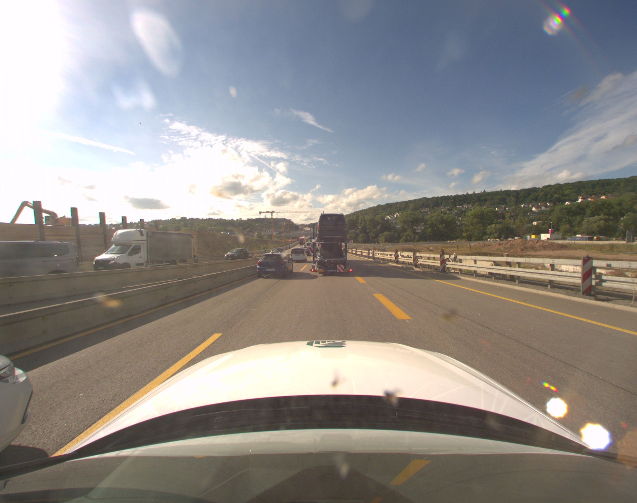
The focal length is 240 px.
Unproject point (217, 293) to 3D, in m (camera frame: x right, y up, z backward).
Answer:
(-3.86, -1.57, -8.72)

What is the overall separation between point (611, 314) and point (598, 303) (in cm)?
126

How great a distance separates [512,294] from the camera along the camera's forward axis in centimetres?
783

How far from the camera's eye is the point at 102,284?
9411 millimetres

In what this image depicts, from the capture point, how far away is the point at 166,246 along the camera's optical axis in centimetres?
2025

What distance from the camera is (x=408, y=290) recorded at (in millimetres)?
8943

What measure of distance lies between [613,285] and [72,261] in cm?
1916

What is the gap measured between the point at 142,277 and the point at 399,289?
11410 mm

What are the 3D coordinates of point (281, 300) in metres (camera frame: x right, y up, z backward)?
(-1.26, -1.54, -7.31)

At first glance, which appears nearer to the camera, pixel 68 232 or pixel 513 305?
pixel 513 305

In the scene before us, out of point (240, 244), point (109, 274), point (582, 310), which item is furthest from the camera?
point (240, 244)

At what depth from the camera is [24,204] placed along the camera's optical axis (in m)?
52.9

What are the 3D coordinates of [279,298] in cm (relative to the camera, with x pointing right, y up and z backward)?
(-143, -155, -777)

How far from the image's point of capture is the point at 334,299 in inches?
292

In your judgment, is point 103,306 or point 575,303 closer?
point 103,306

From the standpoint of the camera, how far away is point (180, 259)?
2193 cm

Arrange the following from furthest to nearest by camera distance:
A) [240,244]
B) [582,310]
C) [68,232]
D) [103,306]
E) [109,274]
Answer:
[240,244] > [68,232] > [109,274] > [582,310] > [103,306]

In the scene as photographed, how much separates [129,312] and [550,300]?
11333mm

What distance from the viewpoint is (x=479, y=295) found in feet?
25.5

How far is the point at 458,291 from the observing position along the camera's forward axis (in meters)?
8.50

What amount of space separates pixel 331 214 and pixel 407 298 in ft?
27.6

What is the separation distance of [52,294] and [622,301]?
1682 centimetres
